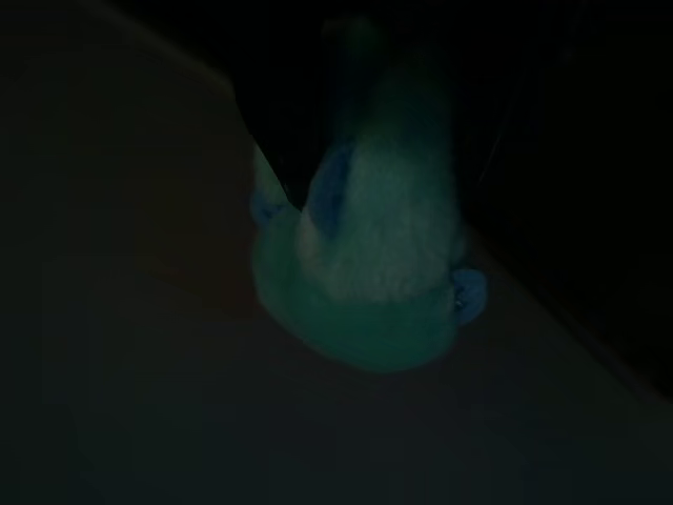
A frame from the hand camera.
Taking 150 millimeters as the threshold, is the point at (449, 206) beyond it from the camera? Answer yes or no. no
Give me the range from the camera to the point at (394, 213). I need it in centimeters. 7.2 centimeters
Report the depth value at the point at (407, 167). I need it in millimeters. 70 millimeters
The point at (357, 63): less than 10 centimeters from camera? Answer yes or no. yes
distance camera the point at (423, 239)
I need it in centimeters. 7.4 centimeters
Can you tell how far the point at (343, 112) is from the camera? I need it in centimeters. 7.1 centimeters
